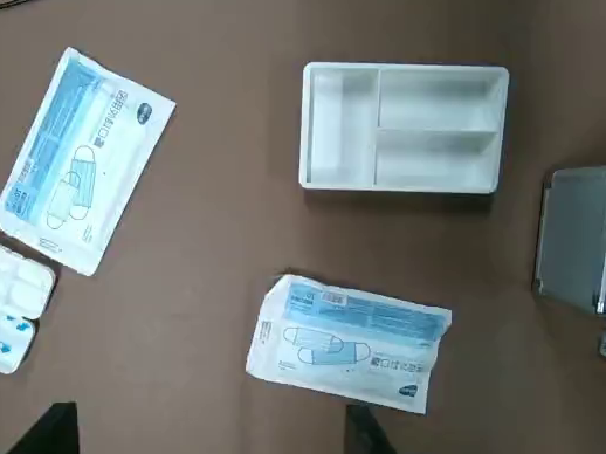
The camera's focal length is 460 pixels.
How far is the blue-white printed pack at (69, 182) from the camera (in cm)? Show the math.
Physical size ≈ 24.1 cm
Edge pixels: (37, 249), (121, 76)
Size in the image = √((121 − 37)² + (249 − 76)²) = 192 px
Depth = focal length × physical size ÷ size in the image = 460 × 24.1 ÷ 192 = 57.7 cm
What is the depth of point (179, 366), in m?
0.608
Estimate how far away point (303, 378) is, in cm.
59.6
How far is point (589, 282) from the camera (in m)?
0.480
